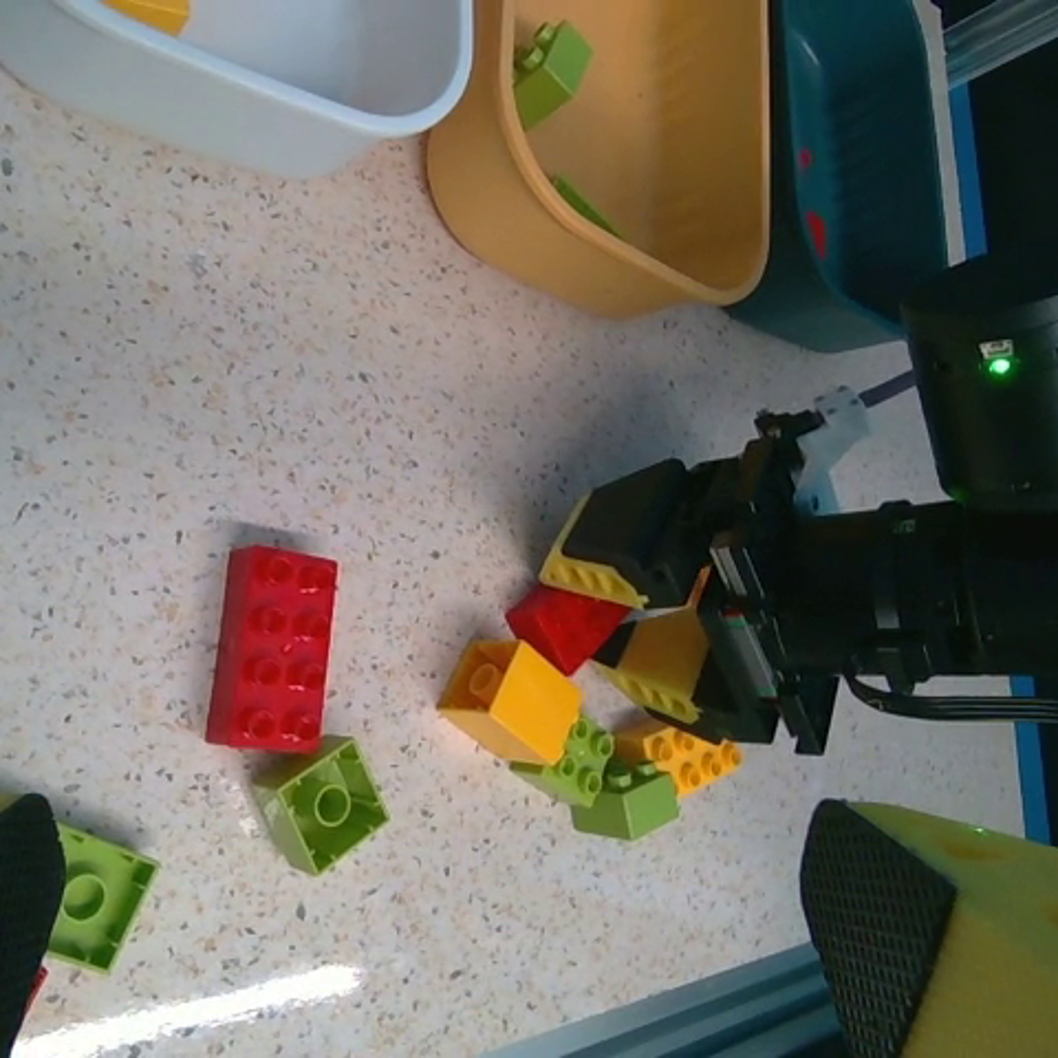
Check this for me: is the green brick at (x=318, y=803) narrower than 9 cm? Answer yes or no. Yes.
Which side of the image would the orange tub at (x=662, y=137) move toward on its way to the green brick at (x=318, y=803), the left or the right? Left.
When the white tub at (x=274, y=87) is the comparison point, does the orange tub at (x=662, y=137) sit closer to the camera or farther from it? Farther.
